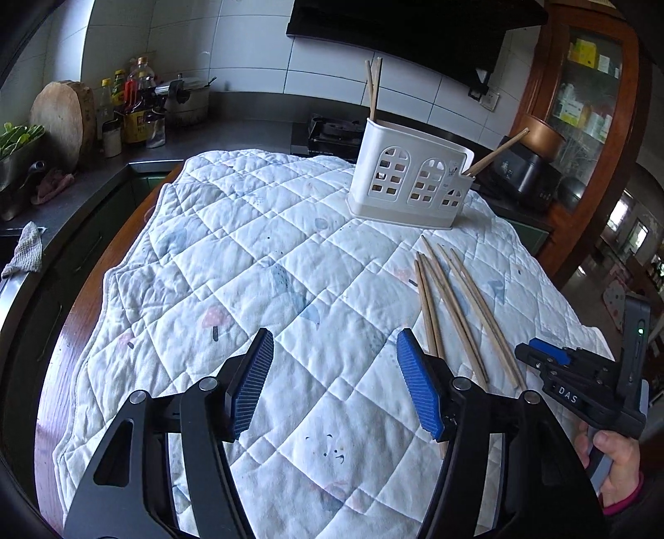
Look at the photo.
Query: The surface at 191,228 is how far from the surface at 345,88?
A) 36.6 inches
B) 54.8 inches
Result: A)
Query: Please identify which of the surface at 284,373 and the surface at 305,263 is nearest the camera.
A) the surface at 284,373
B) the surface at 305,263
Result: A)
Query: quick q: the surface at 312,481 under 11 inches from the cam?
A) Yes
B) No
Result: A)
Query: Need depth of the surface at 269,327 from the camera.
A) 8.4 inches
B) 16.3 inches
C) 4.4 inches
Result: A)
